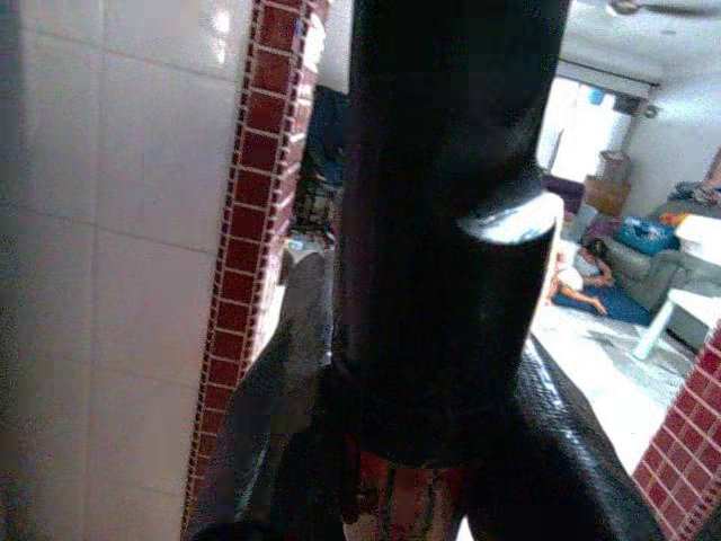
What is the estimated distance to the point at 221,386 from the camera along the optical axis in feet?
2.378

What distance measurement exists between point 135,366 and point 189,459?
19.2 cm

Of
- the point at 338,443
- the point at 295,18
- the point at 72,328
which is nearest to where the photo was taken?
the point at 338,443

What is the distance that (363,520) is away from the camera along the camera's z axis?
69 millimetres

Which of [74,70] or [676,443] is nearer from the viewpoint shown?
[74,70]

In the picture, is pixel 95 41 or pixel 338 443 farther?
pixel 95 41

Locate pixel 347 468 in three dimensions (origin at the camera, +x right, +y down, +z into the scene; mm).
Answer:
(-3, 27, 64)

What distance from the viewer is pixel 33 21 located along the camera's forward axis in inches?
21.72

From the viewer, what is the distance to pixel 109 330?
713 mm

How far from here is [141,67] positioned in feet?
1.856

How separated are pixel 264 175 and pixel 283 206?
0.214ft

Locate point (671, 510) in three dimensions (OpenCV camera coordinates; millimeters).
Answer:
(577, 455, 881)

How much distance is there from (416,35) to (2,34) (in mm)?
723

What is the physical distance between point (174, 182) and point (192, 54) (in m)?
0.163

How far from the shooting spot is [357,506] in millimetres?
67

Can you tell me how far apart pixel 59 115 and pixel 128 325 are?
1.012ft

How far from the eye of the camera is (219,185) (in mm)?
614

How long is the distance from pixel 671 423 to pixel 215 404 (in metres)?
0.876

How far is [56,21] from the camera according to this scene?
551 mm

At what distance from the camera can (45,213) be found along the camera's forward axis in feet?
2.125

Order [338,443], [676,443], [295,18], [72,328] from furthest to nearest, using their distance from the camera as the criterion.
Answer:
[676,443]
[72,328]
[295,18]
[338,443]

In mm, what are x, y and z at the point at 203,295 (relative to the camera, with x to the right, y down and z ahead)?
(-242, 37, 677)

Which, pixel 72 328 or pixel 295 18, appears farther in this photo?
pixel 72 328
